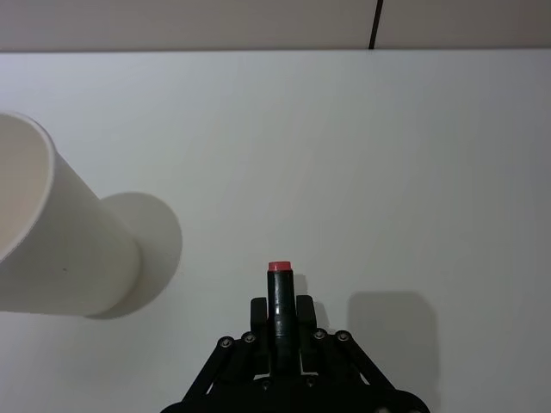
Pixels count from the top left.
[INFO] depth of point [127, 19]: 293 mm
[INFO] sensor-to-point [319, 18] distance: 281 mm
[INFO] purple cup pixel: no purple cup in view
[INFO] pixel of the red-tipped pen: [280, 288]
